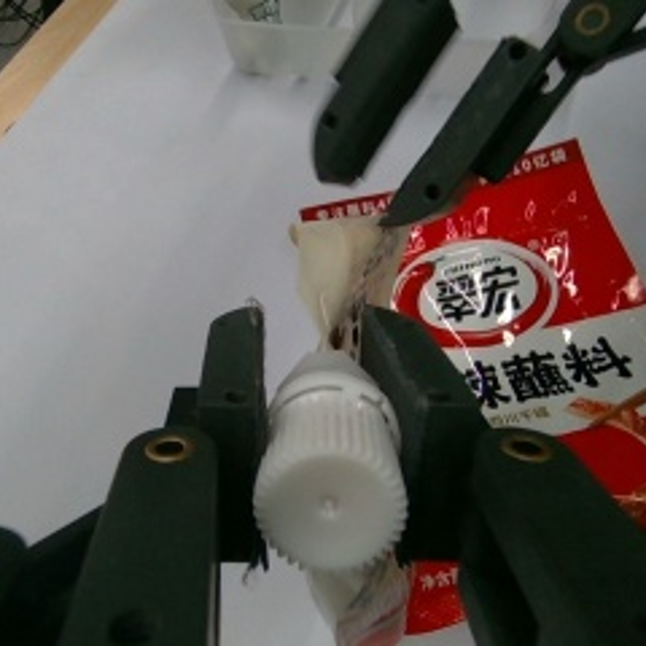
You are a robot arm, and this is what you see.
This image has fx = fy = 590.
A grasp on the white cap at (332, 504) requires a jaw opening of about 0.7 inches.
Looking through the camera, the white cap at (332, 504) is about 2.9 inches away.
